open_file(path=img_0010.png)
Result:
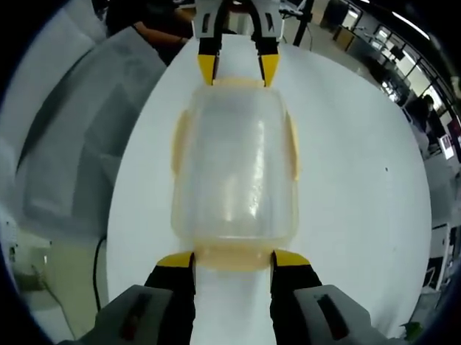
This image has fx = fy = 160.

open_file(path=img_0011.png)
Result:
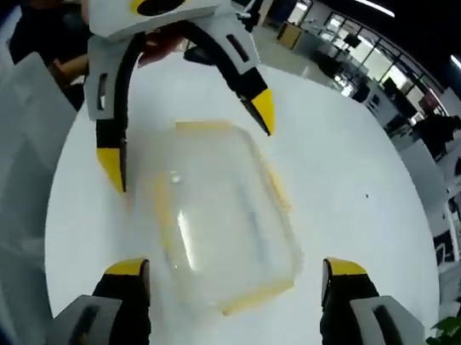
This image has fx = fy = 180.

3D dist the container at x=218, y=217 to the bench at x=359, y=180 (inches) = 13.8
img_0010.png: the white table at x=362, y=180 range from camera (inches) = 9.2
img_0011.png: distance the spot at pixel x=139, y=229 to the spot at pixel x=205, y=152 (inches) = 5.6
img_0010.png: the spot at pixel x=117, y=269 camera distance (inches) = 6.3
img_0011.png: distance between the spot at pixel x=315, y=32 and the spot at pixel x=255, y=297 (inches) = 217.6
